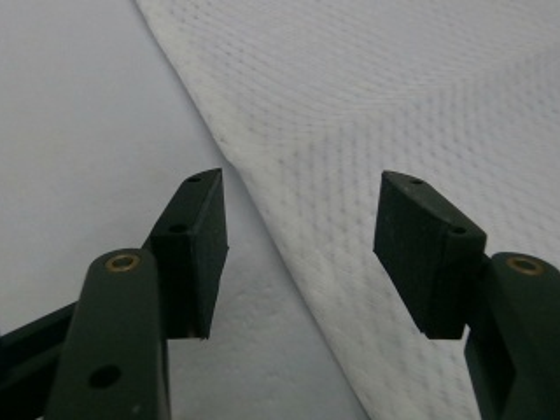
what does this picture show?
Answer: an open black gripper over a textured white sheet lying on a plain pale surface.
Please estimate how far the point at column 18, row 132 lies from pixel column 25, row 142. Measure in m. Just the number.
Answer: 0.007
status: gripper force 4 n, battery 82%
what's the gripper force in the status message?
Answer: 4 n
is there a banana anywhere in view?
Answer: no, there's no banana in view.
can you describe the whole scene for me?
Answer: two black gripper fingers reach in from the bottom left and bottom right, held apart with nothing between them. below them is a white sheet with a dimpled texture, its edge running diagonally across a smoother pale surface.
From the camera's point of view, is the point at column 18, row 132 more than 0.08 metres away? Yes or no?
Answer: Yes.
